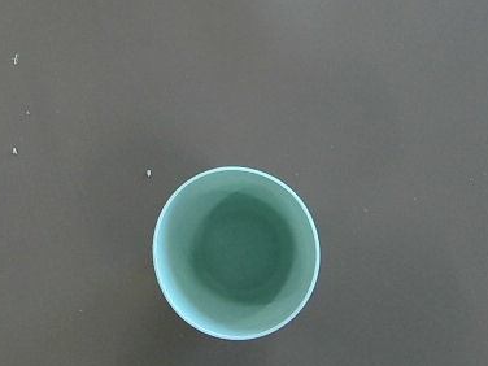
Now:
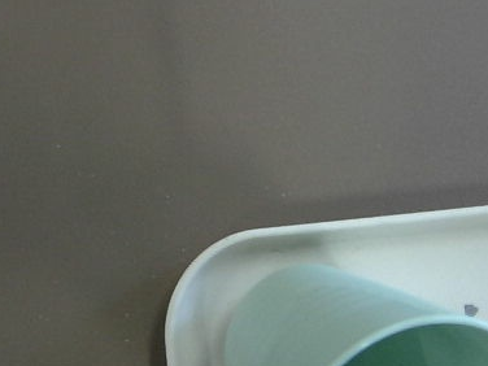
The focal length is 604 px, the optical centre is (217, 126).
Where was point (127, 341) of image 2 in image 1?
out of view
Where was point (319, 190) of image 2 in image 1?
out of view
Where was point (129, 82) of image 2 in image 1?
out of view
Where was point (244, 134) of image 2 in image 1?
out of view
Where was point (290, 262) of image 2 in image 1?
out of view
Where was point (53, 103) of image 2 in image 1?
out of view
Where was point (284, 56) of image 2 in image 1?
out of view
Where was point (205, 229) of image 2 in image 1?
out of view
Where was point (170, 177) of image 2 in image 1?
out of view
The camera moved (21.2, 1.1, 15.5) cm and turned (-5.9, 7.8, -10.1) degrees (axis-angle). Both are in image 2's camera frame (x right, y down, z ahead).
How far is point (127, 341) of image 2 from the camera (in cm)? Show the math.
In image 1: out of view, so can't triangulate
Estimated depth ≈ 21.8 cm
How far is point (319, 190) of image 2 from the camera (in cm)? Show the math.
In image 1: out of view, so can't triangulate
Estimated depth ≈ 22.9 cm
